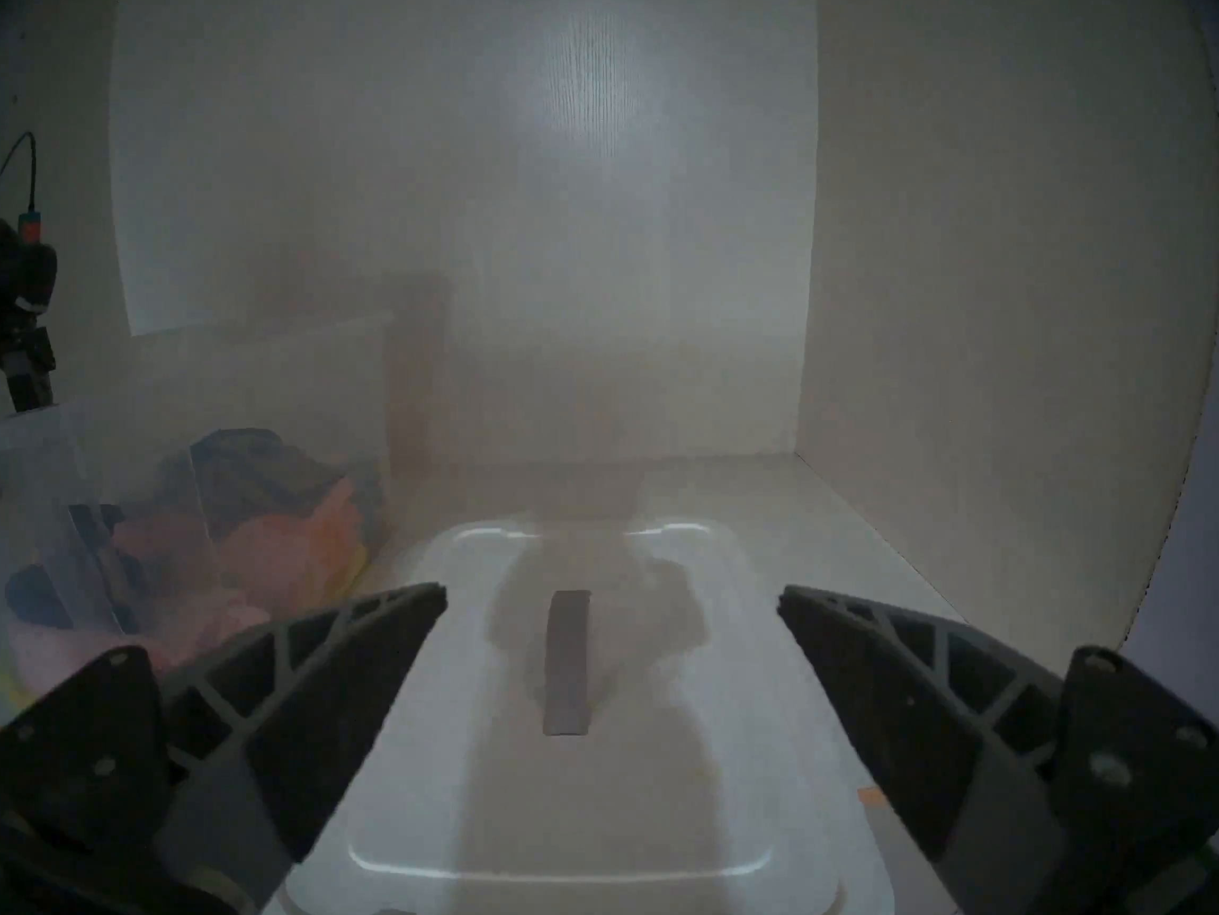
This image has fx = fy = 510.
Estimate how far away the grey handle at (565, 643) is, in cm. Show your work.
True size ≈ 9.3 cm
Endpoints: (565, 736), (566, 590)
Size in pixels = √((566 − 565)² + (736 − 590)²) = 146 px
Depth = focal length × true size ÷ size in pixels = 510 × 9.3 ÷ 146 = 32.5 cm
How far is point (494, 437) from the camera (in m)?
0.720
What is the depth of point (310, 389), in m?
0.355
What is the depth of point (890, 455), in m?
0.494
